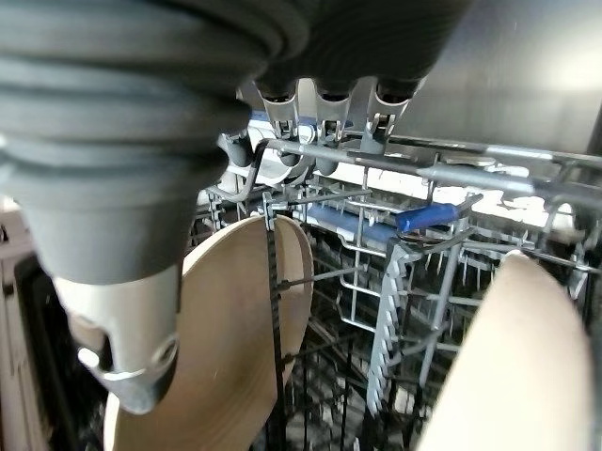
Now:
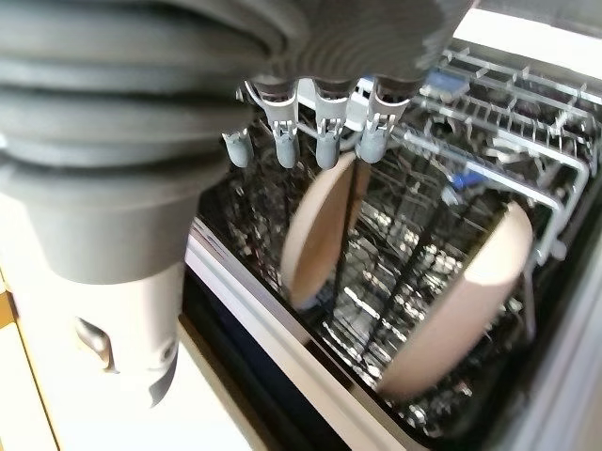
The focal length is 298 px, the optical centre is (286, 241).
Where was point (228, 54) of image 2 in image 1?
on the gripper
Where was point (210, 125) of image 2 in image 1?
on the gripper
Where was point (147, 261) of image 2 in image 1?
on the gripper
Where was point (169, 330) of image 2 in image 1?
on the gripper
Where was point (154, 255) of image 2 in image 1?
on the gripper
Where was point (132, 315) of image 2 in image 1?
on the gripper
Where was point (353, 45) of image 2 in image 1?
on the gripper
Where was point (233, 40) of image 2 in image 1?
on the gripper
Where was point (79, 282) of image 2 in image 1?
on the gripper
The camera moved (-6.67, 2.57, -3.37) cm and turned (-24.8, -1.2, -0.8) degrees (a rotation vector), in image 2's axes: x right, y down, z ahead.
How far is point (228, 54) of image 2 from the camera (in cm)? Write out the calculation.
In image 1: it moves with the camera, so can't triangulate
Estimated depth ≈ 5.3 cm
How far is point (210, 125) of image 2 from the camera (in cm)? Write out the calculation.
In image 1: it moves with the camera, so can't triangulate
Estimated depth ≈ 5.5 cm
